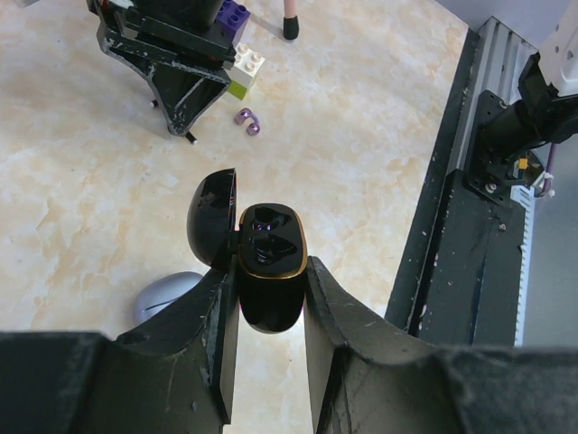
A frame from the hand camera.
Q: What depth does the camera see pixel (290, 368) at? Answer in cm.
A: 33.3 cm
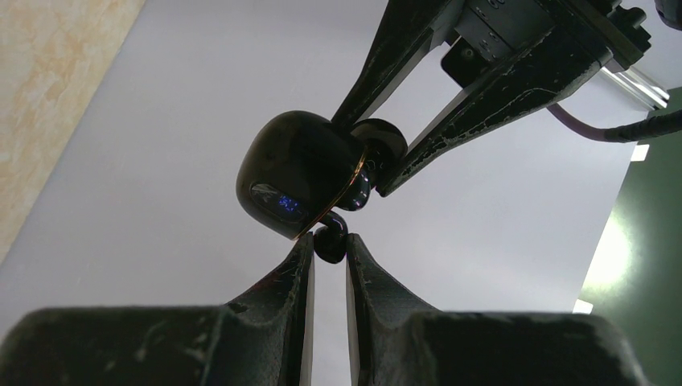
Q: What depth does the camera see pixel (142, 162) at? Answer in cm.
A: 49.1 cm
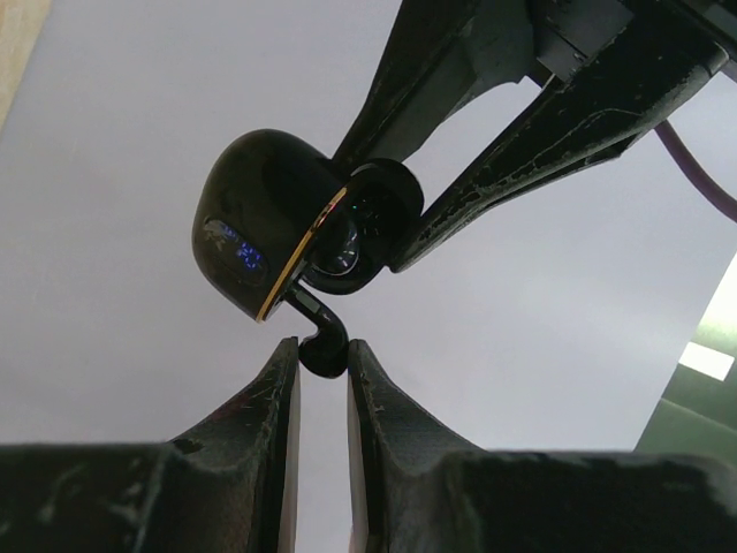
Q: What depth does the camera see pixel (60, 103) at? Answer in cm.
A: 50.8 cm
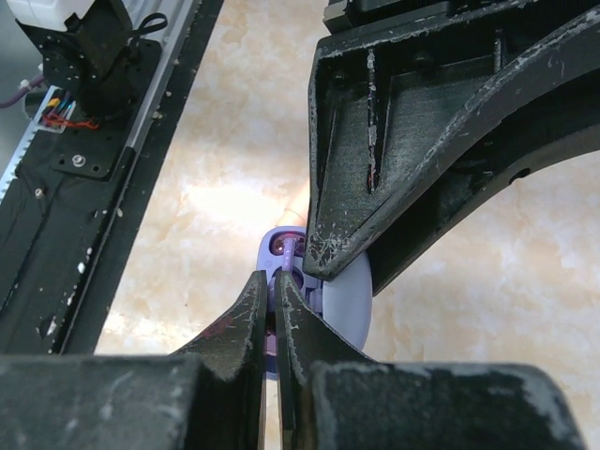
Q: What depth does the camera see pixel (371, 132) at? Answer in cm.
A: 13.9 cm
